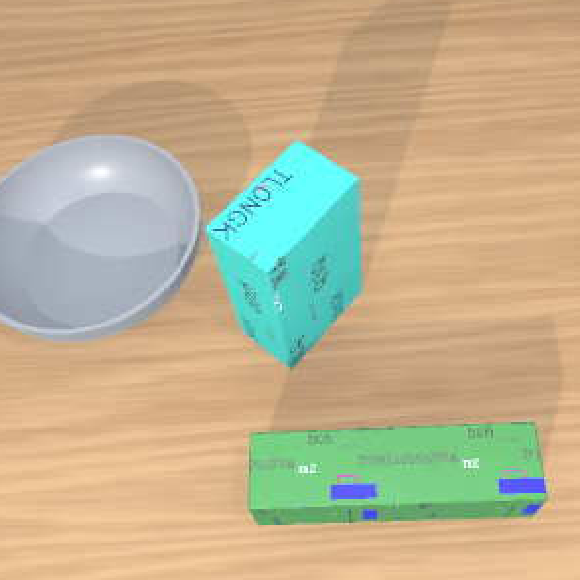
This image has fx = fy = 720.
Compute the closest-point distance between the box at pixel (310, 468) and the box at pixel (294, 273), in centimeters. 4
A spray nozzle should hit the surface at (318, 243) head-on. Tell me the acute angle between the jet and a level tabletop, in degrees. 0
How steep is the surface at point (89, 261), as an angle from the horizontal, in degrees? 0
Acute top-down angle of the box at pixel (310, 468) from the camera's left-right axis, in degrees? 0
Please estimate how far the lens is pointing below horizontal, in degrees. 61
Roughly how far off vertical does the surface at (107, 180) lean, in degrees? 46
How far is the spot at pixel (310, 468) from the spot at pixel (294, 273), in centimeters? 8
